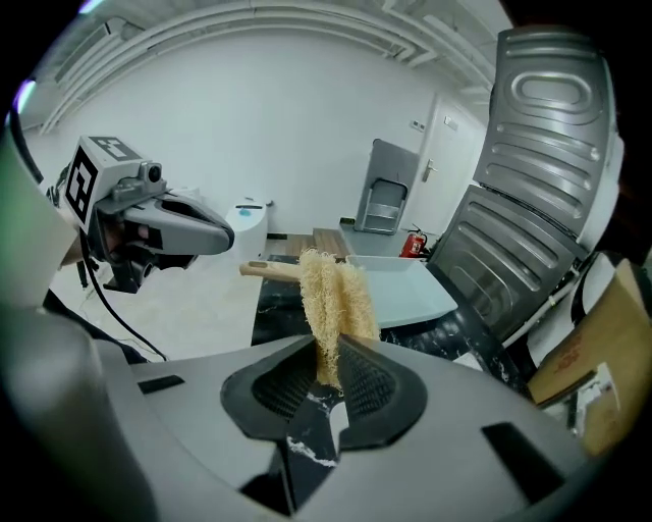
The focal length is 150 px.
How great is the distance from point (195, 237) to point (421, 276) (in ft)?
1.354

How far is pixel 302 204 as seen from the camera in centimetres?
187.8

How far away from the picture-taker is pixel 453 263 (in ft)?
1.949

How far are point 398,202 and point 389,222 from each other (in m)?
0.296

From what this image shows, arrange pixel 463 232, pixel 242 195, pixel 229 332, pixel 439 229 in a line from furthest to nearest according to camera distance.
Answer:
pixel 439 229 → pixel 242 195 → pixel 229 332 → pixel 463 232

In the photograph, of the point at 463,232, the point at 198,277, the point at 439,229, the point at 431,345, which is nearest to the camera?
the point at 431,345

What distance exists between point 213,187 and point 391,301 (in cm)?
220.9

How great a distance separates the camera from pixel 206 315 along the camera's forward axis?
1.038 metres

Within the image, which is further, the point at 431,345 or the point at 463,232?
the point at 463,232

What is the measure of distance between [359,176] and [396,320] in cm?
195.2

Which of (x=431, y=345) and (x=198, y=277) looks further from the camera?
(x=198, y=277)

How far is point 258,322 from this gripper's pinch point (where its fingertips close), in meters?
0.145

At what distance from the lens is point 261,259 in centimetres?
168.4

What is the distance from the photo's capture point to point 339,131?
143.8 cm

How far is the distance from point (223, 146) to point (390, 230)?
92.87 inches

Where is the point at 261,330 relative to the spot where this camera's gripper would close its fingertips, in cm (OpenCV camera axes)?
(-8.8, 4.9, 9.3)

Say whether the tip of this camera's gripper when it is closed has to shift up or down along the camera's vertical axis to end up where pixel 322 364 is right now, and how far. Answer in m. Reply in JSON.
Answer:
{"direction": "down", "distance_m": 0.025}

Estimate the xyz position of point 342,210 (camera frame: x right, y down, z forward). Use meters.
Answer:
(0.206, -0.661, 2.010)

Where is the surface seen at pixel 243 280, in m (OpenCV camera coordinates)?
(-0.816, 0.206, 1.395)

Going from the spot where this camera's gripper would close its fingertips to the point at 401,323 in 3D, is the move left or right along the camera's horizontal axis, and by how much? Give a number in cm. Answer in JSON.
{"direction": "right", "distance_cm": 12.5}

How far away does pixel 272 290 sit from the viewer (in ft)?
0.858

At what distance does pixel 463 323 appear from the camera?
0.865 feet

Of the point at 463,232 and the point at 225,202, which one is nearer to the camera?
the point at 463,232

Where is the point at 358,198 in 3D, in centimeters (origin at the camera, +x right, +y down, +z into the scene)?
(40.6, -81.5, 194.4)

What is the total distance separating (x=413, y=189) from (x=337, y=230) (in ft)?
4.185

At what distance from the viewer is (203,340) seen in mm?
887

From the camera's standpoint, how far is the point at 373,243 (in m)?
1.804
